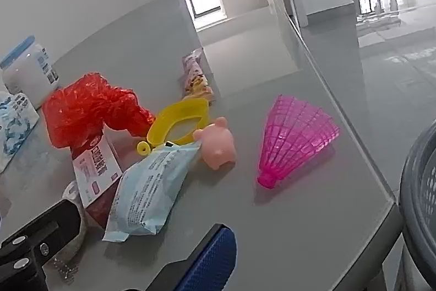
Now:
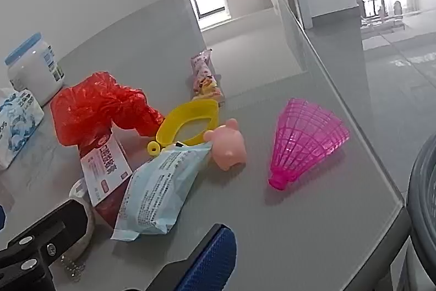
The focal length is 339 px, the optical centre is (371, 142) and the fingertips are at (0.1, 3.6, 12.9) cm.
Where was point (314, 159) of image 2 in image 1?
[304, 157]
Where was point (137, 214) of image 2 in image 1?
[127, 215]
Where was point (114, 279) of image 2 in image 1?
[106, 280]
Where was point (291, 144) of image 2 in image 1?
[279, 141]
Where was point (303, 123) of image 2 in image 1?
[291, 120]
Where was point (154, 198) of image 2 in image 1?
[143, 199]
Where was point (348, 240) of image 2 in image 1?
[338, 238]
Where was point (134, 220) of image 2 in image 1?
[124, 221]
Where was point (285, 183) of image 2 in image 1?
[274, 181]
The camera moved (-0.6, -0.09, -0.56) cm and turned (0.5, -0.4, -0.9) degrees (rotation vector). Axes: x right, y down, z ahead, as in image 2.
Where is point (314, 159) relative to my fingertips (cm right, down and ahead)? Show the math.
Same point in image 1: (304, 157)
Lens distortion: small
Corrected for the turn = (304, 157) rotated by (-0.5, 0.4, 0.9) degrees = (306, 159)
Disparity in x = 306 - 314 = -8 px, too small to triangulate
Depth ~ 27.0 cm
Right of the camera = (x - centre x) * depth / focal length = (314 - 371) * 27.0 / 339 = -4.5 cm
Down from the camera = (y - centre y) * depth / focal length = (159 - 142) * 27.0 / 339 = 1.4 cm
Offset = (right, down, depth) - fingertips = (-4.5, 1.4, 27.0) - (0.1, 3.6, 12.9) = (-4.6, -2.2, 14.1) cm
Between the fingers? no
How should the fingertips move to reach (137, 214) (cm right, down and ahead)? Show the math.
Same point in image 1: (127, 215)
Lens distortion: too large to triangulate
Depth ~ 21.7 cm
Right of the camera ~ -18.6 cm
Down from the camera ~ 5.7 cm
Offset = (right, down, depth) - fingertips = (-18.6, 5.7, 21.7) - (0.1, 3.6, 12.9) = (-18.7, 2.1, 8.8) cm
Between the fingers? no
